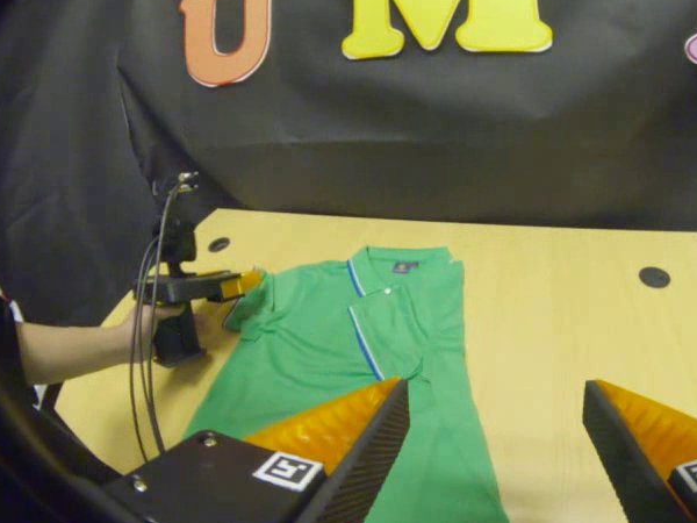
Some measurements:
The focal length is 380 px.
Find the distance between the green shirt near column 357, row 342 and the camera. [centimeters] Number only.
46.6
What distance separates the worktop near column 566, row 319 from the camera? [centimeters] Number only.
41.3
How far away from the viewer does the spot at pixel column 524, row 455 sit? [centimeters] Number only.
29.5
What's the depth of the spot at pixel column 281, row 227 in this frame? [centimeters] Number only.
76.6
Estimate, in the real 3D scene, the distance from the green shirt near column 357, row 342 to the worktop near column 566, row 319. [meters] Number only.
0.271
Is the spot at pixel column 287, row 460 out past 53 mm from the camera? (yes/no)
yes
